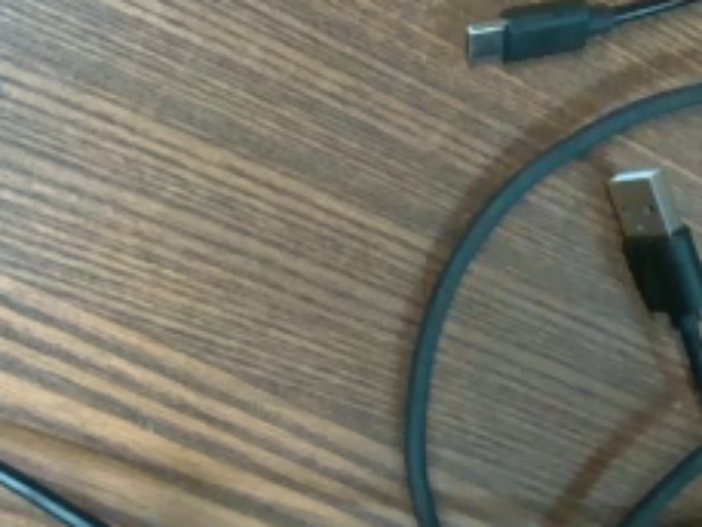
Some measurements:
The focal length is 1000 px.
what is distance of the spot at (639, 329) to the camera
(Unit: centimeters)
Maybe 20.0 cm.

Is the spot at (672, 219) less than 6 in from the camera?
no

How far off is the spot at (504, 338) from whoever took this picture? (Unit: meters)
0.194 m or so.

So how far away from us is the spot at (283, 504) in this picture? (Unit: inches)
Its depth is about 7.4 in.

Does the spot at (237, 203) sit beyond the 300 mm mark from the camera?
no

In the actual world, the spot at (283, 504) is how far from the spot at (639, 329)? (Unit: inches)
About 3.1 in apart.

